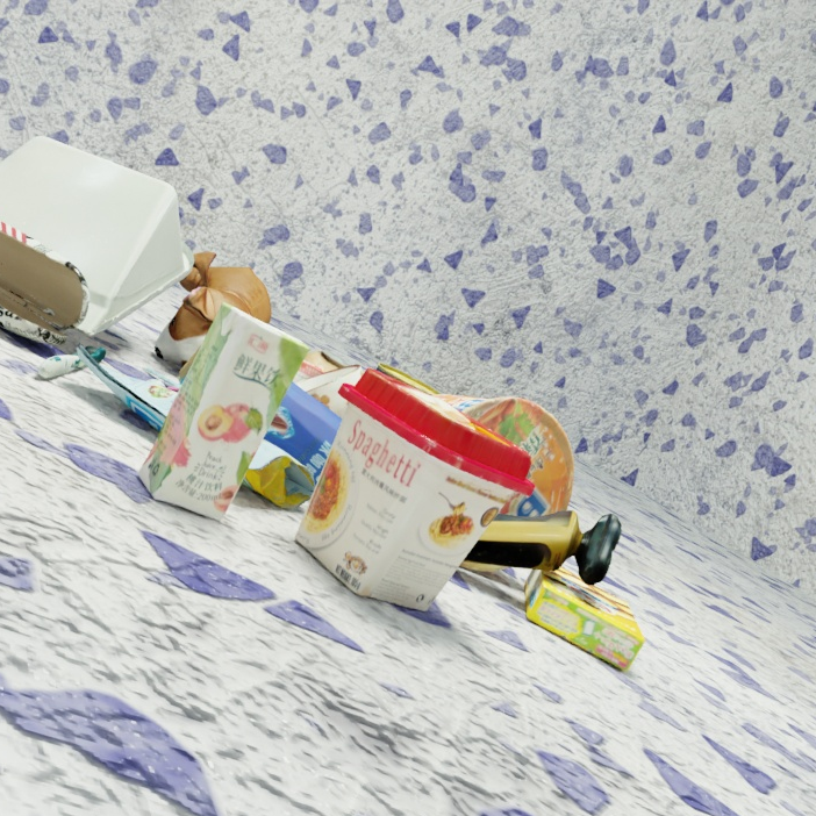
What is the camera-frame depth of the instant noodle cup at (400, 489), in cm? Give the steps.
Edge pixels: (340, 385), (527, 494)
Physical span parallel to the image plane ~ 14.0 cm
Apparent span = sqrt((527 - 340)**2 + (494 - 385)**2) = 216 px
Focal length ~ 1070 px
Distance = focal length * physical span / apparent span = 1070 * 14.0 / 216 = 69.4 cm
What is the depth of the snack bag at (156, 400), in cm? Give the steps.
Edge pixels: (78, 349), (310, 496)
Physical span parallel to the image plane ~ 20.6 cm
Apparent span = sqrt((310 - 78)**2 + (496 - 349)**2) = 275 px
Distance = focal length * physical span / apparent span = 1070 * 20.6 / 275 = 80.2 cm
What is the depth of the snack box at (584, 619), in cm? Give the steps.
Edge pixels: (527, 583), (641, 647)
Physical span parallel to the image plane ~ 10.9 cm
Apparent span = sqrt((641 - 527)**2 + (647 - 583)**2) = 131 px
Distance = focal length * physical span / apparent span = 1070 * 10.9 / 131 = 89.0 cm
